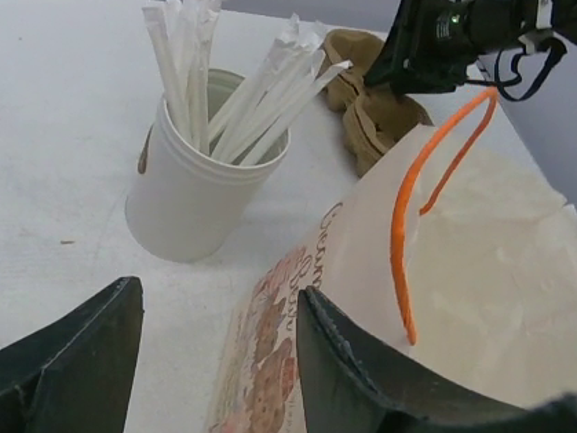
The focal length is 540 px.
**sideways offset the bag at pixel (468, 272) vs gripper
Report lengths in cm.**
right: 16.3 centimetres

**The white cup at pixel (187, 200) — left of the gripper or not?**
yes

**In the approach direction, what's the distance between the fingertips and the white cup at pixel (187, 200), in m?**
0.216 metres

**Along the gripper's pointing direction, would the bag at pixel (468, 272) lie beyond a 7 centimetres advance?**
yes

